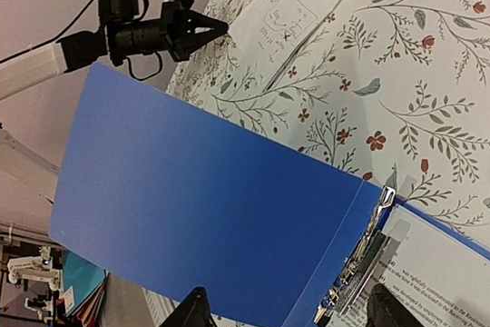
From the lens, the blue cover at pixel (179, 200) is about 213 millimetres away.
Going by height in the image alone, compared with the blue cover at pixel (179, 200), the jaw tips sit lower.
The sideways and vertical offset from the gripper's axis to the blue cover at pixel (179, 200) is 77 millimetres to the left and 41 millimetres down.
